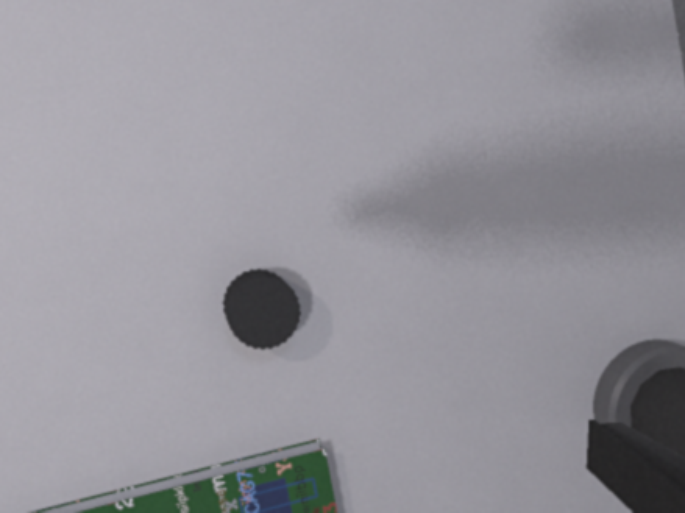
Check whether the surface at <88, 164> lies right of the TCP. nope
From the fingertips, how far forward (along the gripper axis) is the cap near <261, 309> in mm? Digits only. 281
I want to touch the surface at <312, 7>. How should I move, in my own frame in mm? 32 right, 141 up, 317 forward
